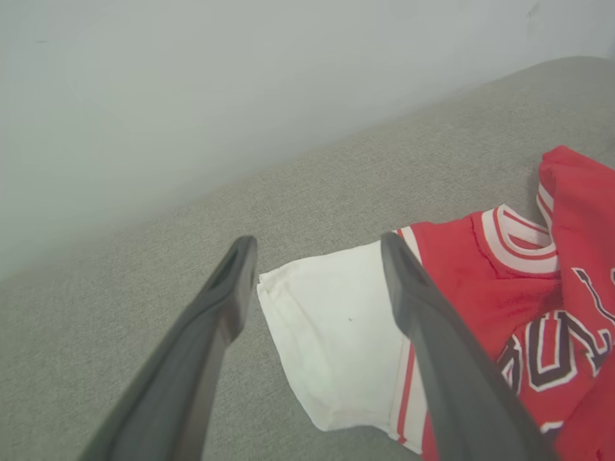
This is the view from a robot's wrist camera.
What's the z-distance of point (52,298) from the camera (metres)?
0.312 m.
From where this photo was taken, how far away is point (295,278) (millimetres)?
259 mm.
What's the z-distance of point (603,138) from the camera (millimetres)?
307 mm.
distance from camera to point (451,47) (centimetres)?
56.4 cm.
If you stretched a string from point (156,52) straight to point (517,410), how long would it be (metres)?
0.500 m.
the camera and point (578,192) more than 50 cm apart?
No.
